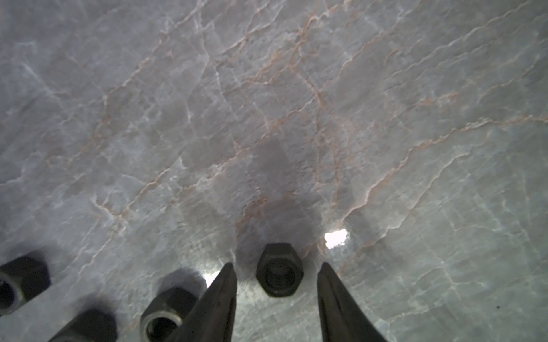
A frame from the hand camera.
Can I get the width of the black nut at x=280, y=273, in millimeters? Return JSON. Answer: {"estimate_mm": 21}
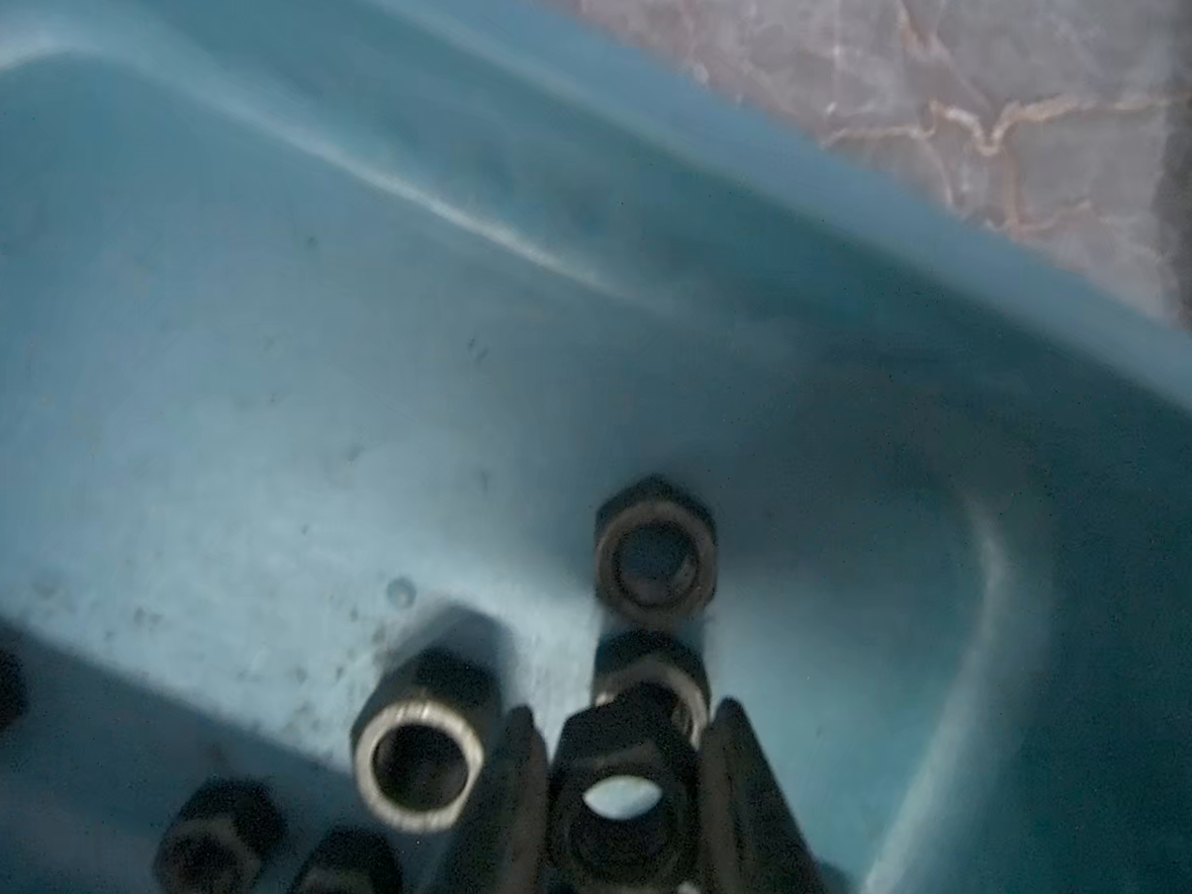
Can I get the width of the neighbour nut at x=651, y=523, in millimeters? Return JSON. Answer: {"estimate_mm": 20}
